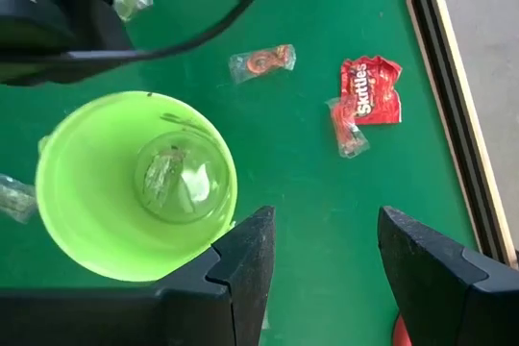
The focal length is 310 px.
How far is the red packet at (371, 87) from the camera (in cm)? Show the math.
Physical size ≈ 7.4 cm
Edge pixels: (371, 59), (371, 123)
Size in pixels = 123 − 59 = 64 px
Depth = focal length × physical size ÷ size in pixels = 310 × 7.4 ÷ 64 = 35.8 cm
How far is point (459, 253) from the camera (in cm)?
7.0
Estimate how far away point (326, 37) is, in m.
0.364
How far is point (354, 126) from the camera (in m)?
0.353
